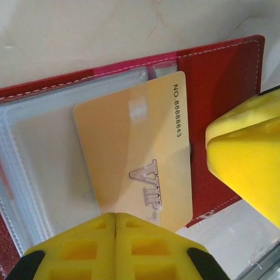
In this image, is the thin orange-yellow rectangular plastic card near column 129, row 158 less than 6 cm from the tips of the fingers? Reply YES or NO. YES
